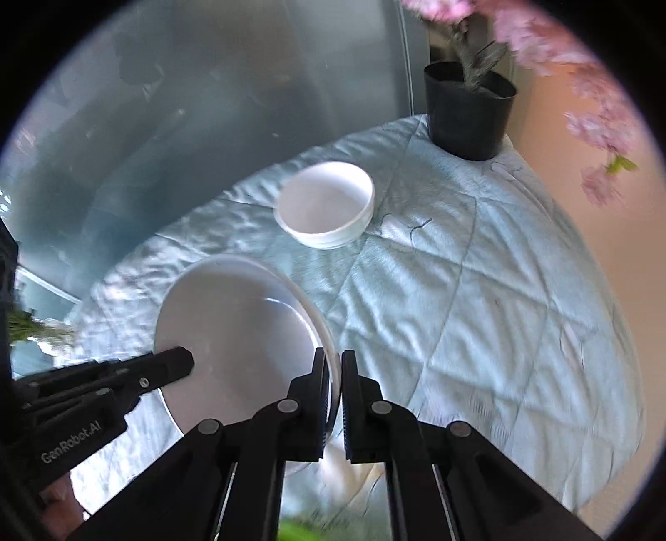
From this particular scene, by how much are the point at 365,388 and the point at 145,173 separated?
54.7 cm

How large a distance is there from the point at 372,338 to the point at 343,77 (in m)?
0.436

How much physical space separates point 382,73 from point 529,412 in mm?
547

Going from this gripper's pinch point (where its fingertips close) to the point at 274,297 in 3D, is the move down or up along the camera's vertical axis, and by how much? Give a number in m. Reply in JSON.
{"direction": "up", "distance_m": 0.031}

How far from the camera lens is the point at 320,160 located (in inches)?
12.67

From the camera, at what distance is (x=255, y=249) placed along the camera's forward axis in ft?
0.981

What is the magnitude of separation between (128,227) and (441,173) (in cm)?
64.3

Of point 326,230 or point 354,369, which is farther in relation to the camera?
point 326,230

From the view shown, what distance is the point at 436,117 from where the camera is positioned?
0.879 ft

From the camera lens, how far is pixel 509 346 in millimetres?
191

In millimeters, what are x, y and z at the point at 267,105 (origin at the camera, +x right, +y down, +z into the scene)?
(-120, -321, 356)

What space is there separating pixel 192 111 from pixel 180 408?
0.447 meters

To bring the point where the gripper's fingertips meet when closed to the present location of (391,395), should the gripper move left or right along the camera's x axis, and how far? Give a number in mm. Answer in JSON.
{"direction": "right", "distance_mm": 47}

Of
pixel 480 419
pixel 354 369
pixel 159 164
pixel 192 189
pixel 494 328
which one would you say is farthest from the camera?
pixel 192 189

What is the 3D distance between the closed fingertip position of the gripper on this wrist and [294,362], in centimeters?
2.7

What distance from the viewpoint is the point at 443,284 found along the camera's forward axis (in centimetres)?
22.9

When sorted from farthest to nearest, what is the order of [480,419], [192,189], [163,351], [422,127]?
1. [192,189]
2. [422,127]
3. [480,419]
4. [163,351]

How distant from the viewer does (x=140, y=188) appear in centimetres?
38.9

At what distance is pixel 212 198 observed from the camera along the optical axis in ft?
1.182

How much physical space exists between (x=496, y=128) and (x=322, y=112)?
0.312 m

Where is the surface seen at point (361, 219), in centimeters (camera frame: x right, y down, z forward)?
(2.4, -6.3, 22.9)

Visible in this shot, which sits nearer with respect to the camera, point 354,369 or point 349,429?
point 349,429

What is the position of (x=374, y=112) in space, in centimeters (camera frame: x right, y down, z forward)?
(7.9, -35.3, 42.3)

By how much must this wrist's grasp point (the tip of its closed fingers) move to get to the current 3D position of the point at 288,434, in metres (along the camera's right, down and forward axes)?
(-0.015, 0.007, -0.063)

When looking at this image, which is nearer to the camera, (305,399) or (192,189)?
(305,399)

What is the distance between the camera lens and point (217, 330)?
0.145 m

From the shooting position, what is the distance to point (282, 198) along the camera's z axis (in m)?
0.254
